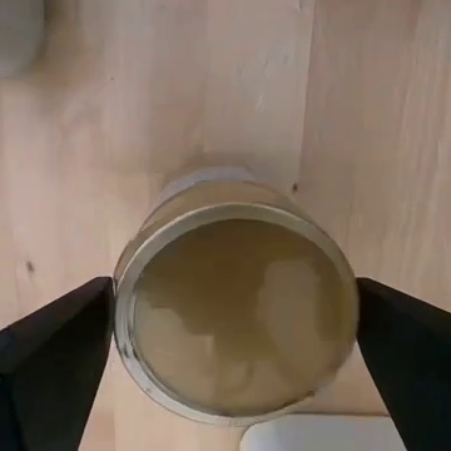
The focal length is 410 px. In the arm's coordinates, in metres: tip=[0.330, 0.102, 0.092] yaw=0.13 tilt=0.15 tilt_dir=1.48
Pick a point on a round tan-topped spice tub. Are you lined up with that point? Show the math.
Round tan-topped spice tub: pixel (234, 307)
Spot straight below the gripper: (235, 300)
Error right in the image ≈ -0.001 m
Error up in the image ≈ 0.004 m
Image right, in the arm's axes = (cos(yaw), sin(yaw)) = (cos(0.13), sin(0.13)) = (0.992, 0.130)
Image up, in the arm's axes = (-sin(yaw), cos(yaw)) = (-0.130, 0.992)
Move = error right × image right + error up × image up = -0.001 × (0.992, 0.130) + 0.004 × (-0.130, 0.992) = (-0.002, 0.004) m
Target = tip + move = (0.330, 0.102) + (-0.002, 0.004) = (0.328, 0.106) m
Length of the move = √((-0.002)² + 0.004²) = 0.004 m
Lined up (within 0.02 m)? 0.004 < 0.02, so yes
